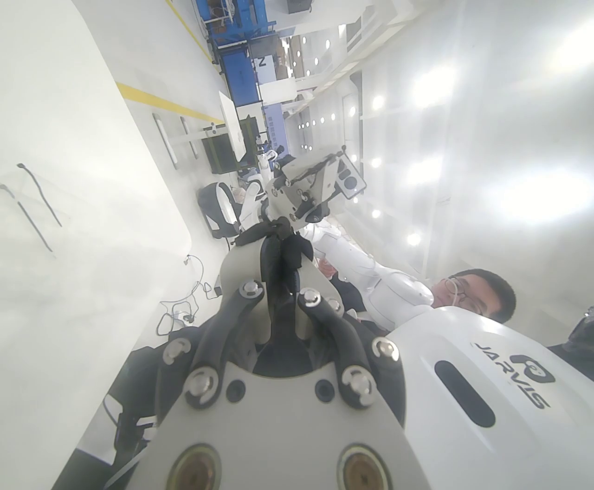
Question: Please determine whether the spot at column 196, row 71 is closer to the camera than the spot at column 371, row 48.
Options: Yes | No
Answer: Yes

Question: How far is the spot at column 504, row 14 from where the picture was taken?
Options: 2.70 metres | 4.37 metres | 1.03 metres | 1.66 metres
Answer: 2.70 metres

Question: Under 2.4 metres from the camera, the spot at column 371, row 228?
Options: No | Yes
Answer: No

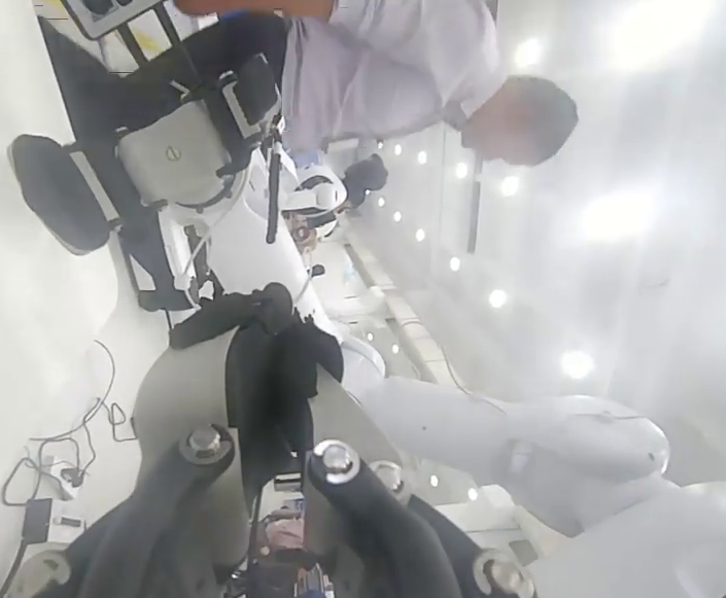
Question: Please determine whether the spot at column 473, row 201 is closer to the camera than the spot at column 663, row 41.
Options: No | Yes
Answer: No

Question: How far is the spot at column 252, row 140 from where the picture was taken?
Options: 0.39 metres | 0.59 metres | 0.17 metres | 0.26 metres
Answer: 0.26 metres

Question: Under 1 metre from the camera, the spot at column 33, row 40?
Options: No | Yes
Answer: Yes

